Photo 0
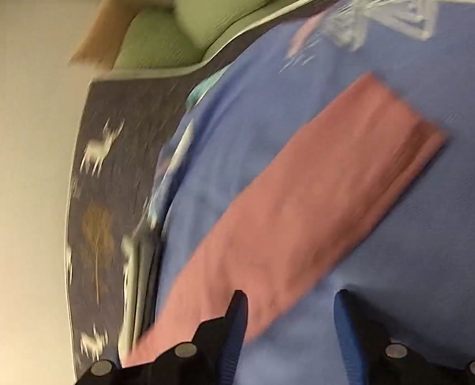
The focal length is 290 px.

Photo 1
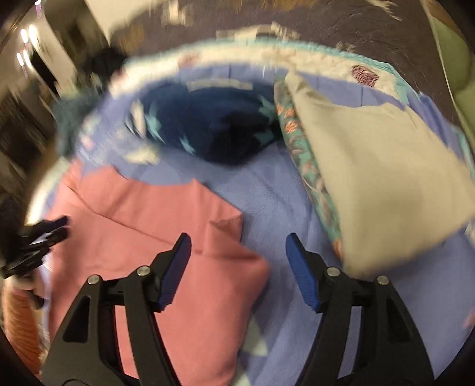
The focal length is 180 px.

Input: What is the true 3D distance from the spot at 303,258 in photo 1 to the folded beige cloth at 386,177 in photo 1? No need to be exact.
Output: 4 in
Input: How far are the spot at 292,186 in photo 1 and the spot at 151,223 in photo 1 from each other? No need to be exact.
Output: 7 in
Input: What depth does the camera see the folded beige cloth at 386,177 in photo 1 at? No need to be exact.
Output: 5 in
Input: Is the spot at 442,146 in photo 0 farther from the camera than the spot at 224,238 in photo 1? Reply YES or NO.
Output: NO
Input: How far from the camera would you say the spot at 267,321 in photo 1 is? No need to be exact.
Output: 5 in
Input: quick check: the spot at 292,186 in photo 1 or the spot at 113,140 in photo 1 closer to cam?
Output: the spot at 292,186 in photo 1
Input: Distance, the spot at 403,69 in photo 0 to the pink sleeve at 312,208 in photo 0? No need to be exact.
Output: 4 in
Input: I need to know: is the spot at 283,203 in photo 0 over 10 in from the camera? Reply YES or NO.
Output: NO
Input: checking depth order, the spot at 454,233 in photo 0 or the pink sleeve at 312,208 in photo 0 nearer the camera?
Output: the spot at 454,233 in photo 0
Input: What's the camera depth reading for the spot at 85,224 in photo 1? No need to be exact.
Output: 9 in
